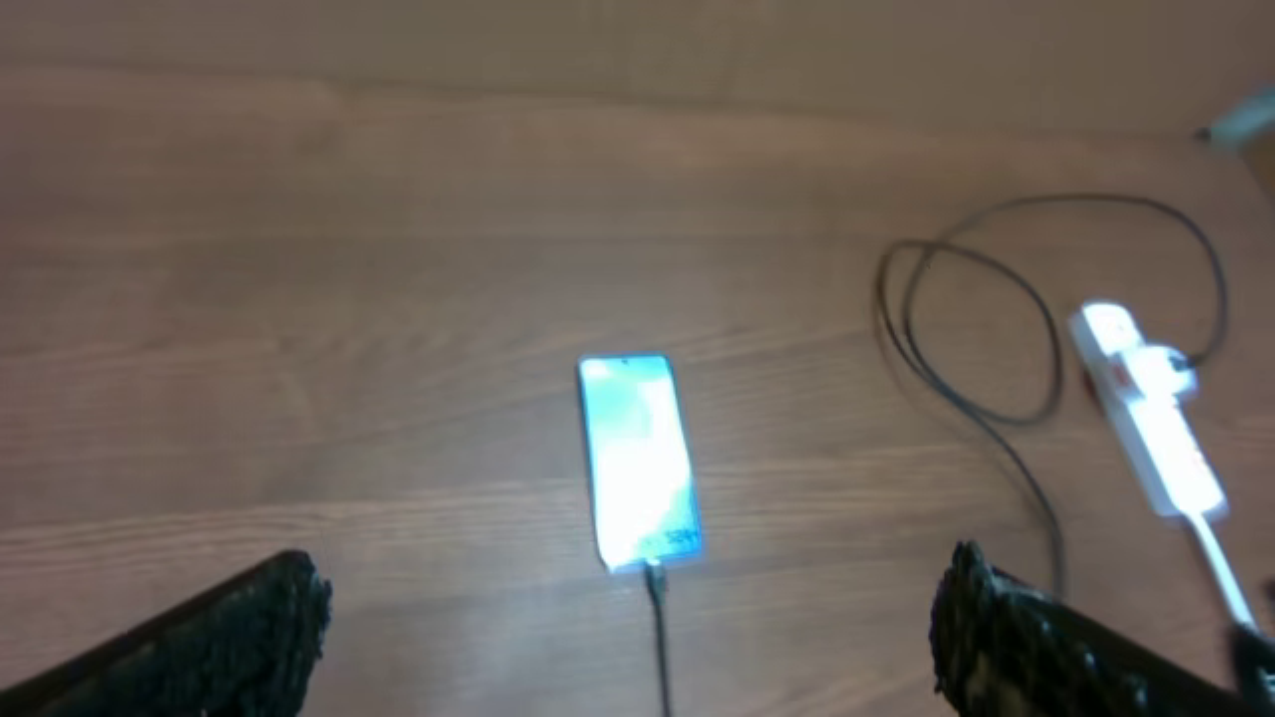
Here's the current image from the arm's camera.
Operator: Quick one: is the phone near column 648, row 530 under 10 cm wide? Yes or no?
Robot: Yes
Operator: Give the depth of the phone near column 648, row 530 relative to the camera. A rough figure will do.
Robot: Approximately 47 cm
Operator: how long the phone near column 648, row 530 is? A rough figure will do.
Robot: Approximately 16 cm
